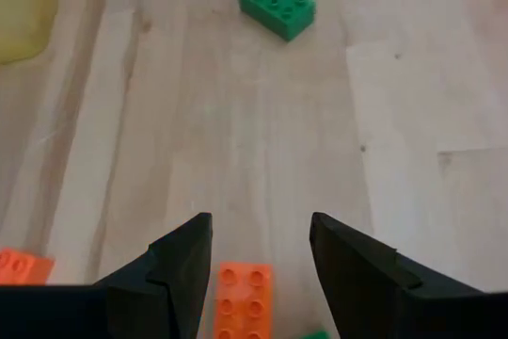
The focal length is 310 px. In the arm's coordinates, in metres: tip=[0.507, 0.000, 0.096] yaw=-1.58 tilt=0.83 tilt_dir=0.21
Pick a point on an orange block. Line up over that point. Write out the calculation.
Orange block: pixel (245, 291)
Spot straight below the gripper: (286, 262)
Error right in the picture: about -0.023 m
Error up in the picture: about -0.018 m
Picture right, in the arm's axes = (cos(yaw), sin(yaw)) = (cos(-1.58), sin(-1.58)) = (-0.009, -1.000)
Picture up, in the arm's axes = (-sin(yaw), cos(yaw)) = (1.000, -0.009)
Move = error right * picture right + error up * picture up = -0.023 * (-0.009, -1.000) + (-0.018) * (1.000, -0.009) = (-0.018, 0.023) m
Target = tip + move = (0.507, 0.000) + (-0.018, 0.023) = (0.489, 0.023) m
Length of the move = sqrt((-0.018)^2 + 0.023^2) = 0.029 m
Lined up before moving (within 0.02 m)? 0.029 >= 0.02, so no
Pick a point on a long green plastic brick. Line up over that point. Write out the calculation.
Long green plastic brick: pixel (286, 15)
Spot straight below the gripper: (286, 262)
Error right in the picture: about 0.015 m
Error up in the picture: about 0.188 m
Picture right, in the arm's axes = (cos(yaw), sin(yaw)) = (cos(-1.58), sin(-1.58)) = (-0.009, -1.000)
Picture up, in the arm's axes = (-sin(yaw), cos(yaw)) = (1.000, -0.009)
Move = error right * picture right + error up * picture up = 0.015 * (-0.009, -1.000) + 0.188 * (1.000, -0.009) = (0.188, -0.017) m
Target = tip + move = (0.507, 0.000) + (0.188, -0.017) = (0.695, -0.017) m
Length of the move = sqrt(0.188^2 + (-0.017)^2) = 0.189 m
Lined up before moving (within 0.02 m)? 0.189 >= 0.02, so no
